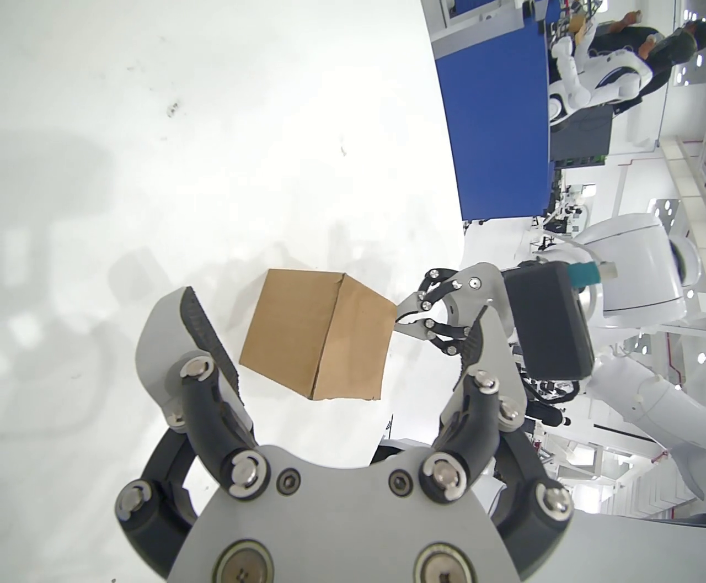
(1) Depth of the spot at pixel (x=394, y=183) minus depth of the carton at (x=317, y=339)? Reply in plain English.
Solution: The spot at pixel (x=394, y=183) is more remote from the camera than the carton at (x=317, y=339) by 18.6 cm.
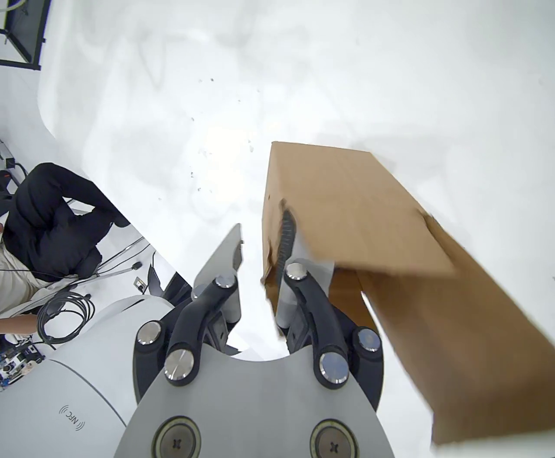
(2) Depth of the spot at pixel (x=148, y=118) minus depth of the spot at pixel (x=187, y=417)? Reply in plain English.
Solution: The spot at pixel (x=148, y=118) is more remote from the camera than the spot at pixel (x=187, y=417) by 22.1 cm.
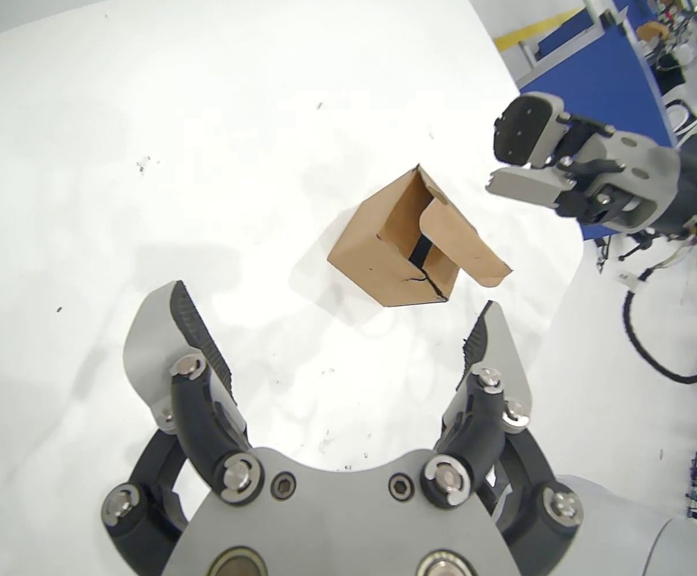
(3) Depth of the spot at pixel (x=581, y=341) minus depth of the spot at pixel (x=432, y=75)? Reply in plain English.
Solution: The spot at pixel (x=581, y=341) is more remote from the camera than the spot at pixel (x=432, y=75) by 196.3 cm.
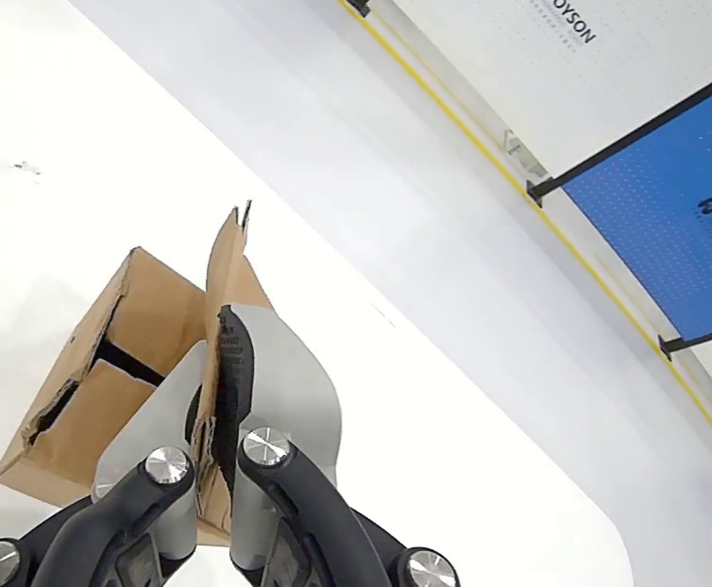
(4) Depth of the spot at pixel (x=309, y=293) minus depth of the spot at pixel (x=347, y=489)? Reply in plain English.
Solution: The spot at pixel (x=309, y=293) is more remote from the camera than the spot at pixel (x=347, y=489) by 4.9 cm.
